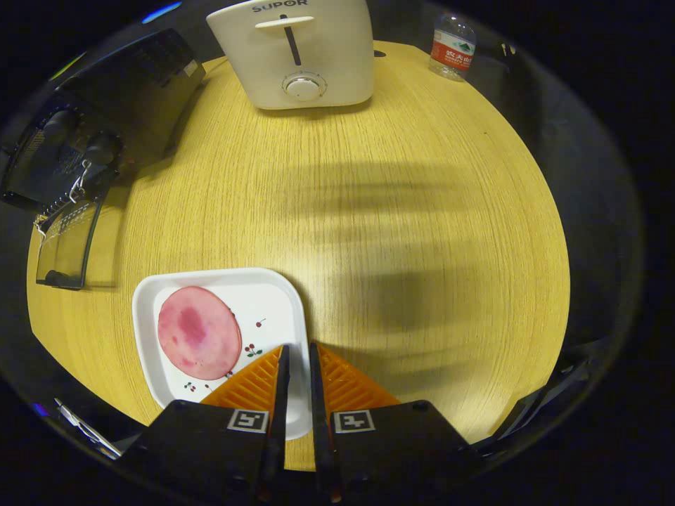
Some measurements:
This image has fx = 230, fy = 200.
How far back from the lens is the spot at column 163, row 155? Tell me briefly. About 18.1 centimetres.
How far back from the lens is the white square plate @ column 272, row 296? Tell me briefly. About 14.3 centimetres.
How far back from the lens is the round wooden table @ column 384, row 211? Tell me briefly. About 15.2 centimetres.
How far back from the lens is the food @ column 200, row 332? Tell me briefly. About 13.4 centimetres.
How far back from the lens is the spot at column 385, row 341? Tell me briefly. About 13.3 centimetres.
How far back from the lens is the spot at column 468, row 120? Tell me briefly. About 17.4 centimetres.
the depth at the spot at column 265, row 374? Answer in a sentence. The depth is 9.8 centimetres.
